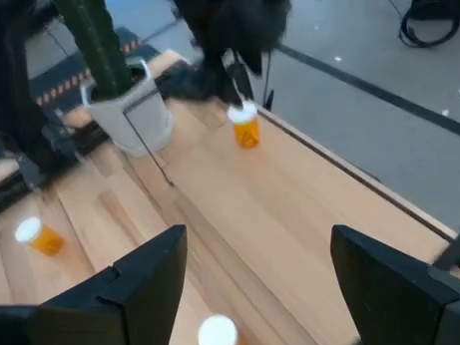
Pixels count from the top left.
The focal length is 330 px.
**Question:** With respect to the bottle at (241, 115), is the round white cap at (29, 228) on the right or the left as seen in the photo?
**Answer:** Left.

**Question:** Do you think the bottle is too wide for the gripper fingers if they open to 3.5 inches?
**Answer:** No.

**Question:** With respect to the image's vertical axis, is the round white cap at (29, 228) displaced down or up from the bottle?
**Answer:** Down.

